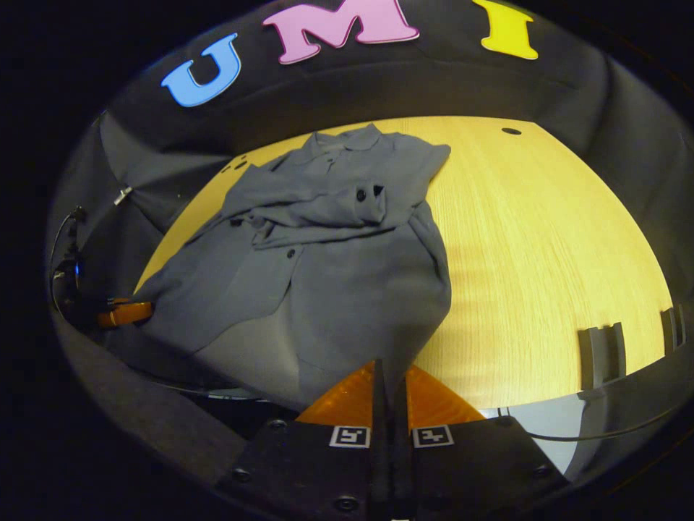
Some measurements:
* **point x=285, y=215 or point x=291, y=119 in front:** point x=285, y=215
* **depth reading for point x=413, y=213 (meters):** 0.286
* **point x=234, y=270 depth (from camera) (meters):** 0.308
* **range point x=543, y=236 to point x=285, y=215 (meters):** 0.366
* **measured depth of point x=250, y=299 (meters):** 0.266
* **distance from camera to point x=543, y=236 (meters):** 0.213
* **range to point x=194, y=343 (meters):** 0.236
